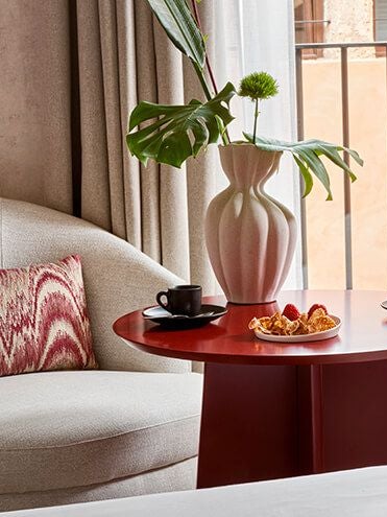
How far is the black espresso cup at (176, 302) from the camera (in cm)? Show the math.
Edges: (155, 300), (202, 300)
Real span: about 10.0 cm
Span in pixels = 202 - 155 = 47 px
Focal length: about 1660 px
Distance = focal length * real span / span in pixels = 1660 * 10.0 / 47 = 353.2 cm
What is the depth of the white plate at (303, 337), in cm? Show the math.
Edges: (257, 338), (341, 322)
Real span: about 17.3 cm
Span in pixels = sqrt((341 - 257)^2 + (338 - 322)^2) = 86 px
Distance = focal length * real span / span in pixels = 1660 * 17.3 / 86 = 333.9 cm
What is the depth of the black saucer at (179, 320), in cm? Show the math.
Edges: (142, 314), (226, 312)
Real span: about 18.2 cm
Span in pixels = sqrt((226 - 142)^2 + (314 - 312)^2) = 84 px
Distance = focal length * real span / span in pixels = 1660 * 18.2 / 84 = 359.7 cm
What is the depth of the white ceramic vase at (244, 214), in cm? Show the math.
Edges: (248, 143), (248, 304)
Real span: about 37.8 cm
Span in pixels = 304 - 143 = 161 px
Distance = focal length * real span / span in pixels = 1660 * 37.8 / 161 = 389.7 cm
